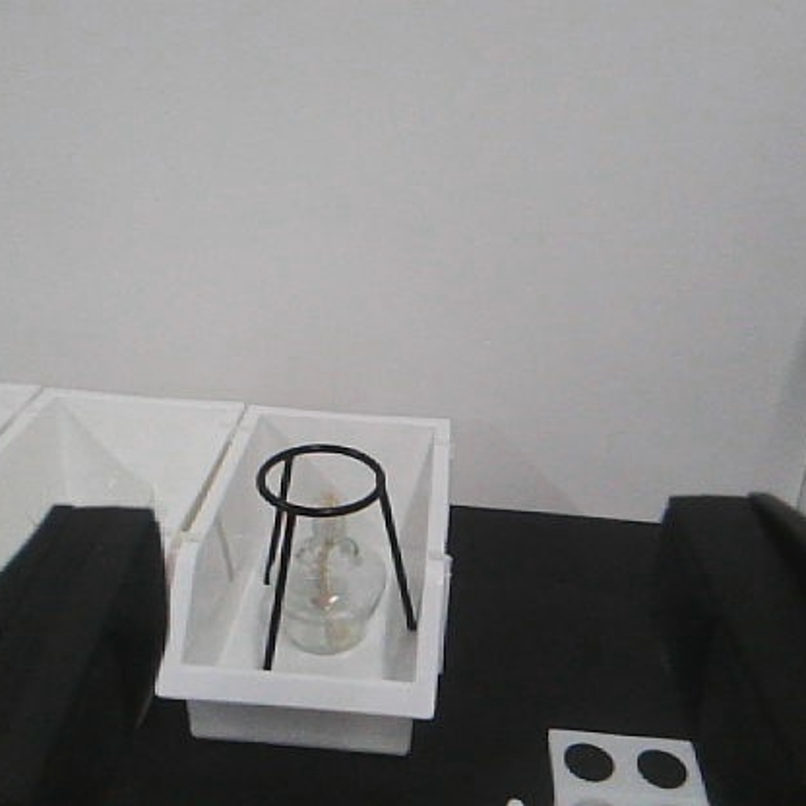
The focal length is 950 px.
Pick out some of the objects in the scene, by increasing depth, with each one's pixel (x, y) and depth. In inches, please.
1. white block with holes: [588, 768], 17.6 in
2. white plastic bin: [369, 698], 20.7 in
3. black metal tripod stand: [287, 514], 22.5 in
4. clear glass flask: [336, 586], 24.7 in

